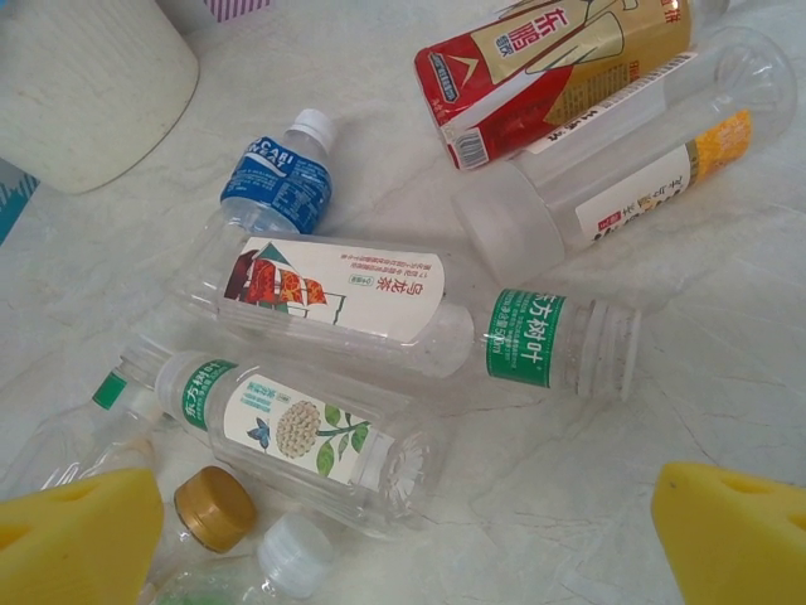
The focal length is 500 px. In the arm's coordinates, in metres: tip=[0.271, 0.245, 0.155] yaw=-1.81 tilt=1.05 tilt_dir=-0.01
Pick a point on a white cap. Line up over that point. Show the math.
White cap: pixel (295, 553)
Where the gripper would land: (535, 552)
Gap right in the picture ≈ -0.092 m
Gap up in the picture ≈ 0.001 m
Picture right, in the arm's axes = (cos(yaw), sin(yaw)) = (cos(-1.81), sin(-1.81)) = (-0.237, -0.972)
Picture up, in the arm's axes = (-sin(yaw), cos(yaw)) = (0.972, -0.237)
Move = gap right * picture right + gap up * picture up = -0.092 * (-0.237, -0.972) + 0.001 * (0.972, -0.237) = (0.023, 0.089) m
Goal = tip + move = (0.271, 0.245) + (0.023, 0.089) = (0.294, 0.334) m
Distance to move = sqrt(0.023^2 + 0.089^2) = 0.092 m
Already lined up (within 0.02 m)? 0.092 >= 0.02, so no
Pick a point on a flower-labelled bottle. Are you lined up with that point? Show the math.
Flower-labelled bottle: pixel (343, 444)
Where the gripper would land: (535, 552)
Gap right in the picture ≈ -0.061 m
Gap up in the picture ≈ 0.038 m
Picture right, in the arm's axes = (cos(yaw), sin(yaw)) = (cos(-1.81), sin(-1.81)) = (-0.237, -0.972)
Picture up, in the arm's axes = (-sin(yaw), cos(yaw)) = (0.972, -0.237)
Move = gap right * picture right + gap up * picture up = -0.061 * (-0.237, -0.972) + 0.038 * (0.972, -0.237) = (0.051, 0.050) m
Goal = tip + move = (0.271, 0.245) + (0.051, 0.050) = (0.322, 0.295) m
Distance to move = sqrt(0.051^2 + 0.050^2) = 0.071 m
Lined up (within 0.02 m)? 0.071 >= 0.02, so no
